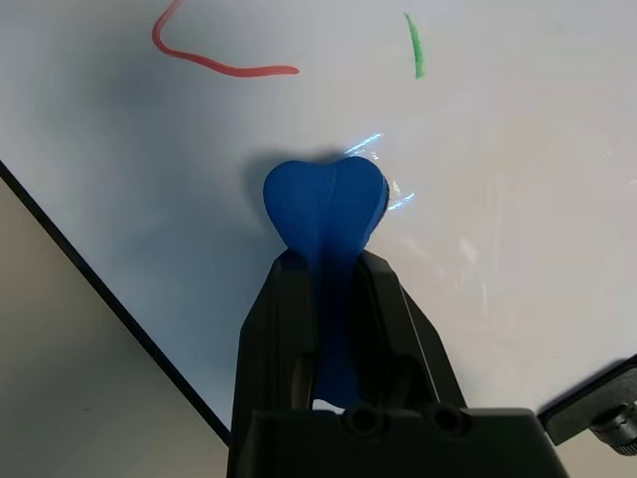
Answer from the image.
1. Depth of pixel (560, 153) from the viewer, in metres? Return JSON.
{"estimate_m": 0.142}
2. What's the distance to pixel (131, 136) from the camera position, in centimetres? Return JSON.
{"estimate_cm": 15.7}
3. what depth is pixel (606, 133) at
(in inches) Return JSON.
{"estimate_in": 5.5}
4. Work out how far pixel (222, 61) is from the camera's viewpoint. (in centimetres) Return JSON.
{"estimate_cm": 14.7}
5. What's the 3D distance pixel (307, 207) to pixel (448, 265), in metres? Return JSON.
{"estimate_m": 0.061}
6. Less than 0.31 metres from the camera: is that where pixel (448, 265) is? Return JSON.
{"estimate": true}
